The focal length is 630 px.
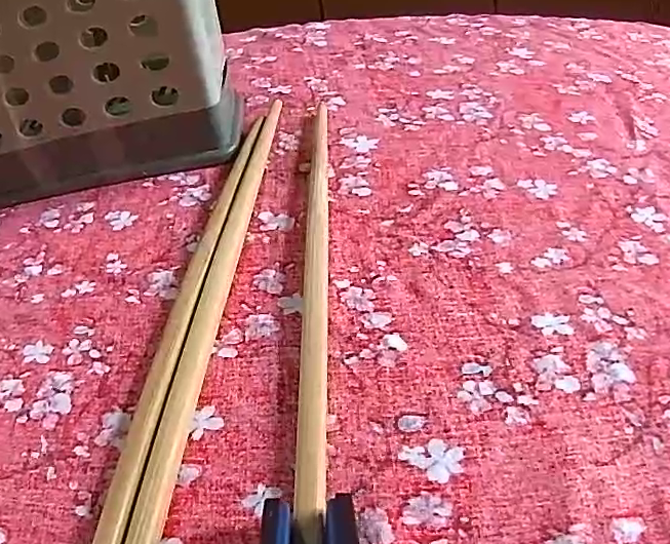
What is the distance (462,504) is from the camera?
0.418 feet

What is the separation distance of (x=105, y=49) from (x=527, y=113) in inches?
6.43

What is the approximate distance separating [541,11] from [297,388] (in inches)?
55.22

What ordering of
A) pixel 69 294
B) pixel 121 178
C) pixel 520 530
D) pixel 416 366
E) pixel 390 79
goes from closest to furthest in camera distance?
pixel 520 530, pixel 416 366, pixel 69 294, pixel 121 178, pixel 390 79

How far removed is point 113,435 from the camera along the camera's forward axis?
14.9cm

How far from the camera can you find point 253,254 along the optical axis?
0.640 feet

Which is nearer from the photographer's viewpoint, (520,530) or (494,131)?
(520,530)

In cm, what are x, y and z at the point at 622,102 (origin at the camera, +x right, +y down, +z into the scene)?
(12.5, -7.8, 25.2)

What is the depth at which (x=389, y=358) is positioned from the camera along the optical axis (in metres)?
0.159

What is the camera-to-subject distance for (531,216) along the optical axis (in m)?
0.198

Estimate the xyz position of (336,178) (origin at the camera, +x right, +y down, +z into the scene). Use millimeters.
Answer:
(0, -33, 221)

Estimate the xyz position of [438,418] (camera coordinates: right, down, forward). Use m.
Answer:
(0.024, 0.034, 0.144)

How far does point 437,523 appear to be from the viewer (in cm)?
12.4

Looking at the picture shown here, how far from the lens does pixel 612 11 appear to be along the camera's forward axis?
1.301 m

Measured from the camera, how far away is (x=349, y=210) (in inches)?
8.11

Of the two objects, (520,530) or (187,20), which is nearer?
(520,530)

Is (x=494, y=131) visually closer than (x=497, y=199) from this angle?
No

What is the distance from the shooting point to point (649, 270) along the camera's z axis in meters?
0.175

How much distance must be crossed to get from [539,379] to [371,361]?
0.042 m

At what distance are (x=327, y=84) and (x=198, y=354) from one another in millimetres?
160

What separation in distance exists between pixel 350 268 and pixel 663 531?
0.365 feet

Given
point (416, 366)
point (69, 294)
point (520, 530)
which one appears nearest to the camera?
point (520, 530)

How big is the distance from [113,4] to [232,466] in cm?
15.2
